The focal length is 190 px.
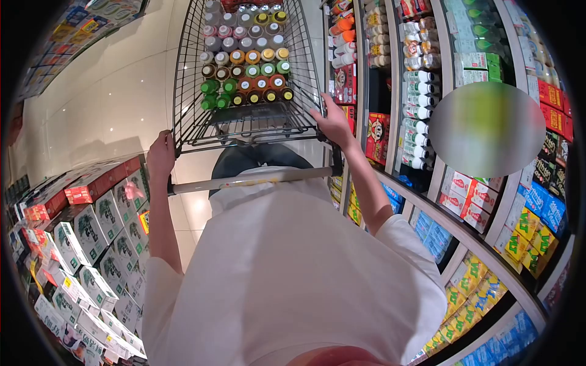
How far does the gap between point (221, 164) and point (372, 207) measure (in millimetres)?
521

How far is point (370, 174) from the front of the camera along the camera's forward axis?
44.1cm

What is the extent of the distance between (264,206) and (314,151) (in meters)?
1.46

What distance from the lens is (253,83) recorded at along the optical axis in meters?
0.68

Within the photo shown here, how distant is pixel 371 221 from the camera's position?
0.43m

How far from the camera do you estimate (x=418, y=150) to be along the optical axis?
0.60m

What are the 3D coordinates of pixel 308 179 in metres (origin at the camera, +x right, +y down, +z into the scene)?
(0.045, -0.013, 0.532)

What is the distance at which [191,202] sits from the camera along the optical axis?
137.7cm

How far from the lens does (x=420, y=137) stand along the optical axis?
0.58 metres

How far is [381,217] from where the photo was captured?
420 millimetres

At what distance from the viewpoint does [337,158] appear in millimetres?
520

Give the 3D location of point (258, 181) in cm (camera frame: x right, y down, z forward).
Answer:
(-8.8, -0.9, 48.9)

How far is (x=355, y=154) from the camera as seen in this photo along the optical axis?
17.74 inches

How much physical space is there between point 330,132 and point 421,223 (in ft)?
1.62

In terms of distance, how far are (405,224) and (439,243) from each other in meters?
0.36

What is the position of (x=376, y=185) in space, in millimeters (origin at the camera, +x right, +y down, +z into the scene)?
(210, 1, 436)

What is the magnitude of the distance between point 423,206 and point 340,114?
38.5 centimetres
